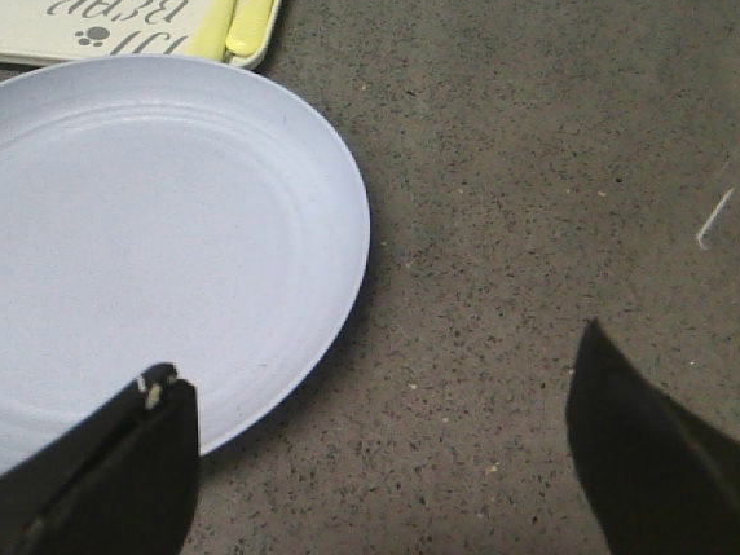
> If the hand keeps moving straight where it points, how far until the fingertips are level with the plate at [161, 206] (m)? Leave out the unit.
0.200
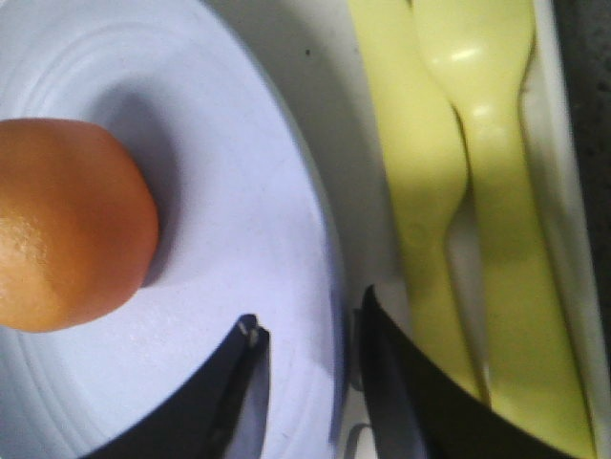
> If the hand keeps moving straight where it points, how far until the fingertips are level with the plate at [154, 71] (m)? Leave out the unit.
0.076
